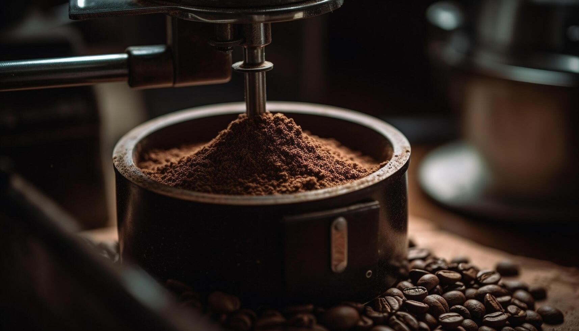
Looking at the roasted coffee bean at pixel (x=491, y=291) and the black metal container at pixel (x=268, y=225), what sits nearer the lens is the black metal container.
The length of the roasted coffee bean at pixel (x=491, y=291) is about 1.2 cm.
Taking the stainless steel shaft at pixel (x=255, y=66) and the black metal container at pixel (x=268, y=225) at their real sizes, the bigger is the black metal container.
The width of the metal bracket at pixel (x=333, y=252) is 3.8 cm.
